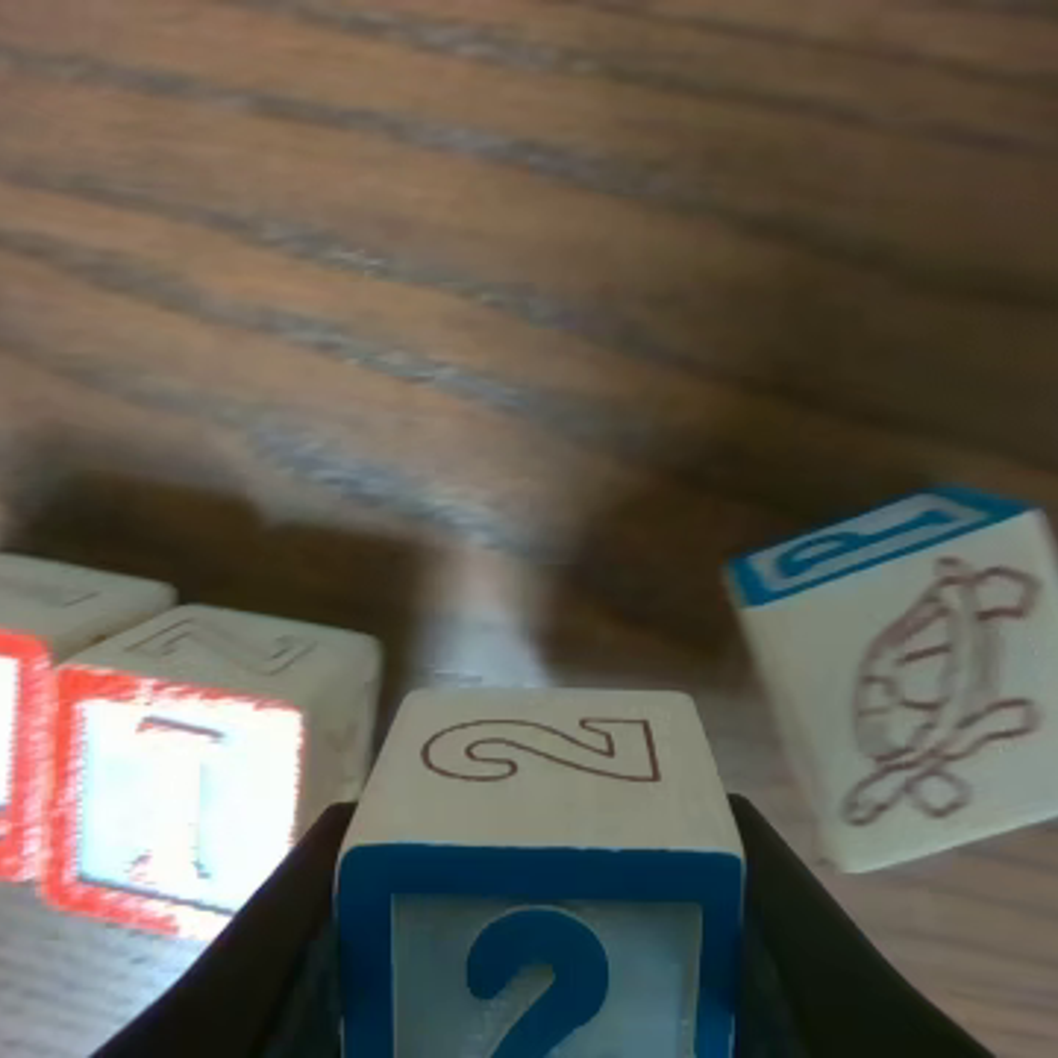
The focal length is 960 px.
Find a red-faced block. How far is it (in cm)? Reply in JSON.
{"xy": [213, 739], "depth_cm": 10.4}
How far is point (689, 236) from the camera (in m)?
0.120
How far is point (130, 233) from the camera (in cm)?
12.9
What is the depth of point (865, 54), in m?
0.114
